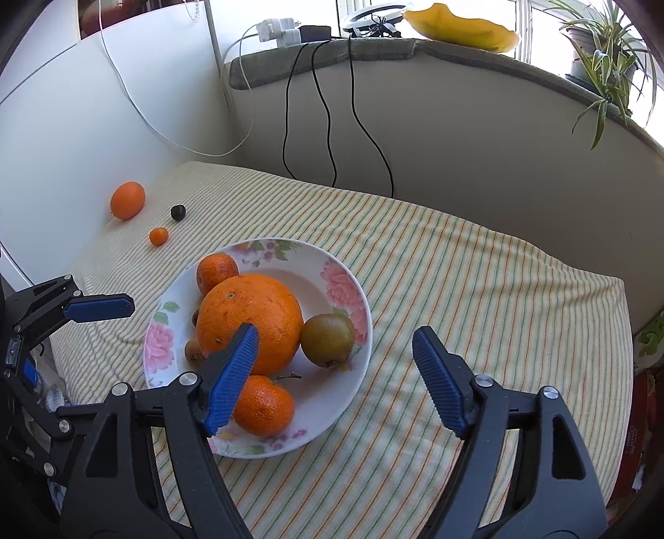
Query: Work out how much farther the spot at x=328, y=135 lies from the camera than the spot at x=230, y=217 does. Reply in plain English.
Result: The range offset of the spot at x=328, y=135 beyond the spot at x=230, y=217 is 4.6 inches.
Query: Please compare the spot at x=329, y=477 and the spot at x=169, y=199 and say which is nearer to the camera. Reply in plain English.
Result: Out of the spot at x=329, y=477 and the spot at x=169, y=199, closest to the camera is the spot at x=329, y=477.
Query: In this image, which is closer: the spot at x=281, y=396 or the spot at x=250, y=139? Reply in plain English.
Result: Between the spot at x=281, y=396 and the spot at x=250, y=139, the lens is nearest to the spot at x=281, y=396.
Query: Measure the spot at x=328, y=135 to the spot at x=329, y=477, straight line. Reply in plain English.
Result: distance from the spot at x=328, y=135 to the spot at x=329, y=477 is roughly 18.7 inches
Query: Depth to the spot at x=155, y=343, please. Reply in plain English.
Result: The spot at x=155, y=343 sits 6.3 inches from the camera.
